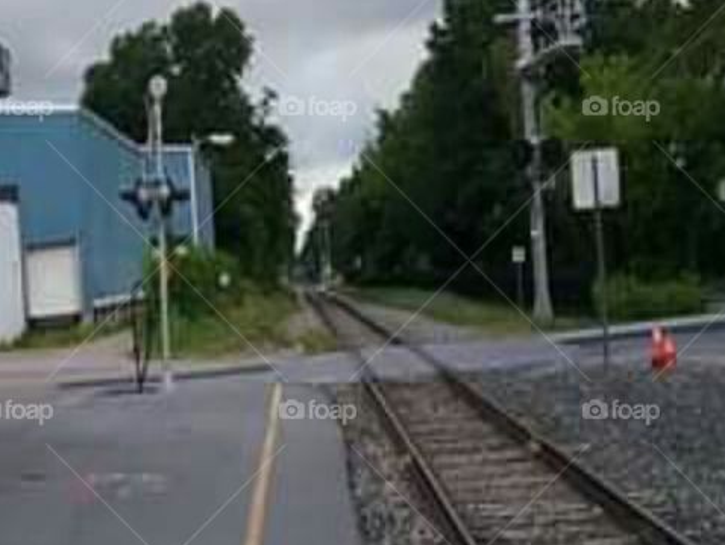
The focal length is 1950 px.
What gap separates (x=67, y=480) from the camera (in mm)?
17758

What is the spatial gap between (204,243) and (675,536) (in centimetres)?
6421

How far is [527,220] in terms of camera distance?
75.6m

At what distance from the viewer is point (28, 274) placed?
5805 centimetres

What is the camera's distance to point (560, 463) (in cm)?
1796

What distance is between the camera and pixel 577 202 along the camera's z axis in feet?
91.5

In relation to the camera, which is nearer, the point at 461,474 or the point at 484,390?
the point at 461,474

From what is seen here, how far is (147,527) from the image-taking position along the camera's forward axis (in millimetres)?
14561

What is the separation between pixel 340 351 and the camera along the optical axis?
42.7 metres

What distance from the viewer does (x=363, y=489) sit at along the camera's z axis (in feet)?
56.8

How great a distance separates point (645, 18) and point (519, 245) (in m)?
16.1

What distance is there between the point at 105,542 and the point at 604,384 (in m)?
14.7

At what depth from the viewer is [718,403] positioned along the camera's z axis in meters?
23.0

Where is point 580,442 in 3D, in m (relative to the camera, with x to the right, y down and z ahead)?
(2.21, 1.72, 19.99)

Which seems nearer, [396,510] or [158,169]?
[396,510]

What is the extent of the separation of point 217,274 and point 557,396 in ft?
116

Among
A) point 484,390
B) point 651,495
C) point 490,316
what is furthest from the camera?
point 490,316

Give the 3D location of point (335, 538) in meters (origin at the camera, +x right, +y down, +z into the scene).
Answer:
(-0.19, 1.90, 14.02)

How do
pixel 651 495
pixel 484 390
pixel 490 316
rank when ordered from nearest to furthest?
pixel 651 495 → pixel 484 390 → pixel 490 316

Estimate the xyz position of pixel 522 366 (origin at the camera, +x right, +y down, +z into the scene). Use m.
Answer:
(2.70, 1.58, 33.08)

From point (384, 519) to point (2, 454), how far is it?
6.49 m

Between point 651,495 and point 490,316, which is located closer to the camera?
point 651,495

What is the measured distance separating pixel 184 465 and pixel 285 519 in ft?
13.9
